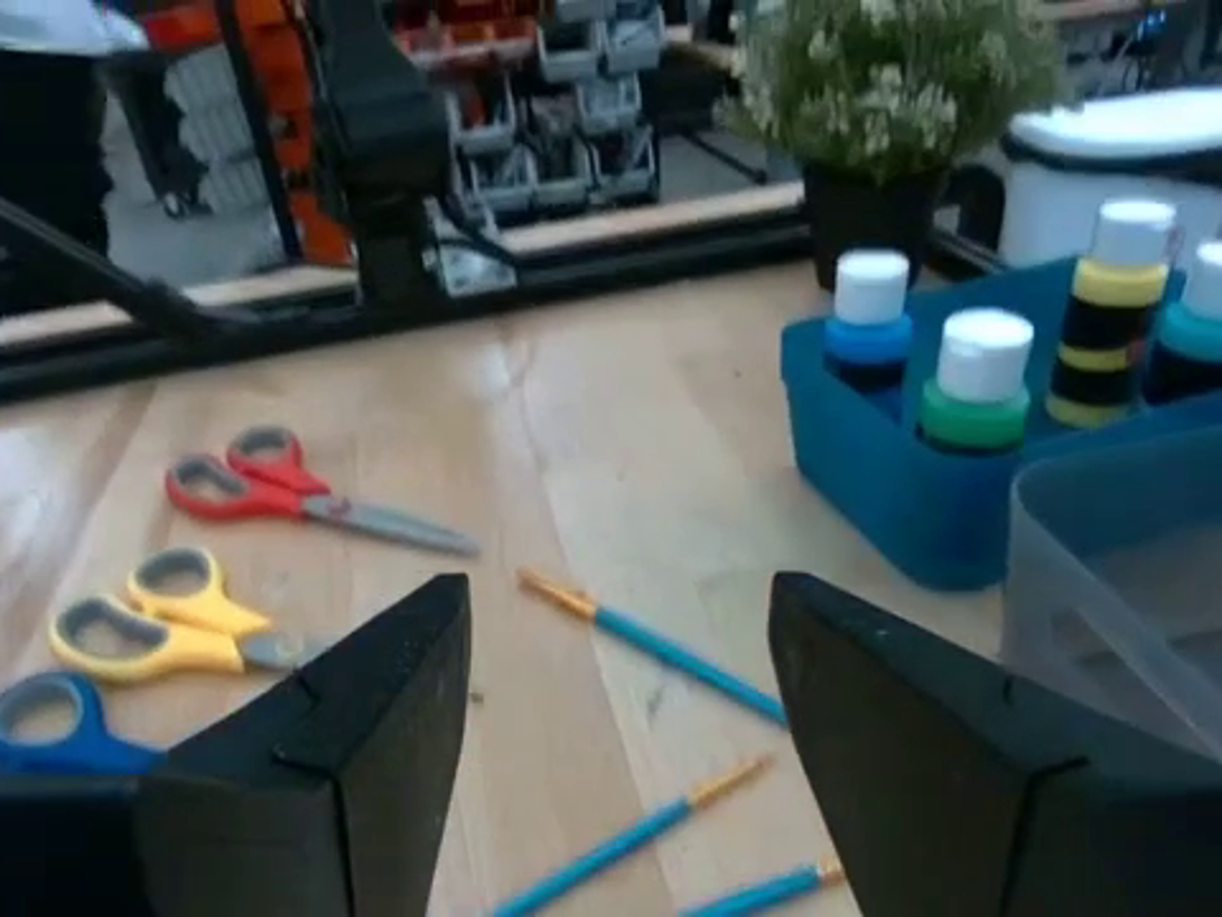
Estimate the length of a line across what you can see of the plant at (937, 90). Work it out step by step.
Actual size ≈ 16.6 cm
Edges: (742, 90), (1060, 90)
Size in the image = 1060 − 742 = 318 px
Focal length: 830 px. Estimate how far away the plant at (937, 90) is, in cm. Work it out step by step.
Depth = focal length × actual size / size in the image = 830 × 16.6 / 318 = 43.3 cm
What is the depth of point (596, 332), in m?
0.548
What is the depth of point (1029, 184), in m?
1.680
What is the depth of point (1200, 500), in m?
0.303
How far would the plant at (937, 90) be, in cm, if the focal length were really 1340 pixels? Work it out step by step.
Depth = focal length × actual size / size in the image = 1340 × 16.6 / 318 = 69.9 cm
